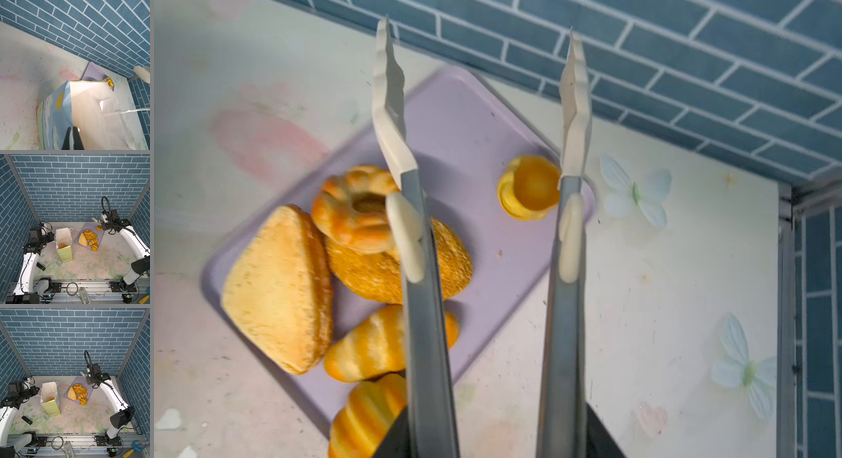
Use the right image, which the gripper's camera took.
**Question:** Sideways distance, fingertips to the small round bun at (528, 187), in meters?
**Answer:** right 0.045

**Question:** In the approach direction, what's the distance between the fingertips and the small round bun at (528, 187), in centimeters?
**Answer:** 29.2

